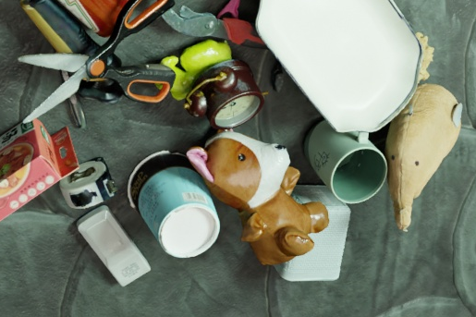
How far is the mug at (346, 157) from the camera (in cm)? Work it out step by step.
Edges: (316, 122), (375, 194)
True size across the line of sight ≈ 12.5 cm
Size in the image = √((375 − 316)² + (194 − 122)²) = 93 px
Focal length ≈ 850 px
Distance = focal length × true size / size in the image = 850 × 12.5 / 93 = 114.2 cm
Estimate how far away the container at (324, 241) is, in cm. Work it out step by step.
Edges: (322, 185), (303, 282)
True size across the line of sight ≈ 13.9 cm
Size in the image = √((322 − 303)² + (282 − 185)²) = 99 px
Distance = focal length × true size / size in the image = 850 × 13.9 / 99 = 119.3 cm
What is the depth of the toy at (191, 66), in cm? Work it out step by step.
Edges: (172, 86), (231, 58)
True size across the line of sight ≈ 8.4 cm
Size in the image = √((231 − 172)² + (86 − 58)²) = 65 px
Distance = focal length × true size / size in the image = 850 × 8.4 / 65 = 109.8 cm
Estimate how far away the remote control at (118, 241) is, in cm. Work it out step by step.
Edges: (88, 212), (137, 279)
True size across the line of sight ≈ 11.2 cm
Size in the image = √((137 − 88)² + (279 − 212)²) = 83 px
Distance = focal length × true size / size in the image = 850 × 11.2 / 83 = 114.7 cm
